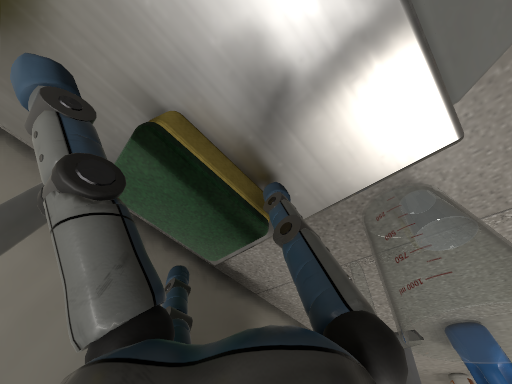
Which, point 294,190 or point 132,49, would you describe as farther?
point 294,190

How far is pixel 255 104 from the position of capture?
4.26 inches

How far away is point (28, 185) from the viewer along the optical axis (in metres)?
0.272

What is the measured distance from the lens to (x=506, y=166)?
0.686 feet

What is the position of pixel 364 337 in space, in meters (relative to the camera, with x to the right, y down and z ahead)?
(0.021, 0.029, 0.037)

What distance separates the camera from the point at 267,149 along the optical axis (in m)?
0.123

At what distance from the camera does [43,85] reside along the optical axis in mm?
58

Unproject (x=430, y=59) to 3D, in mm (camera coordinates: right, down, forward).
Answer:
(80, -61, 87)

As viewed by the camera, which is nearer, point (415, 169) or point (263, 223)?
point (263, 223)

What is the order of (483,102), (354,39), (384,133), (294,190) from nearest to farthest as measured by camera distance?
(354,39)
(384,133)
(294,190)
(483,102)

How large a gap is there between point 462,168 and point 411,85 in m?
0.203

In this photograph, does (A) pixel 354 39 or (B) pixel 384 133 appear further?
(B) pixel 384 133

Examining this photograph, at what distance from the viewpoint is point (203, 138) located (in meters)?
0.118

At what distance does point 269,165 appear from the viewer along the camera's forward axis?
13.0 cm

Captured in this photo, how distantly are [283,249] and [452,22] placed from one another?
0.143 metres

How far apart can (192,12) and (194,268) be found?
0.400 metres

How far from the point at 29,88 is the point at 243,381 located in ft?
0.302

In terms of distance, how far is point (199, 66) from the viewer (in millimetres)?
101

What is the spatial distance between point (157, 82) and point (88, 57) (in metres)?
0.039

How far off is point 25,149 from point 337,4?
0.440 metres

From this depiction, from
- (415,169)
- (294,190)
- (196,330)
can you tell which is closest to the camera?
(294,190)

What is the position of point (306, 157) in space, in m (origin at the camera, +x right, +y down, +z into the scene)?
(0.033, -0.022, 0.123)

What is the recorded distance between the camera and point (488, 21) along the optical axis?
102mm
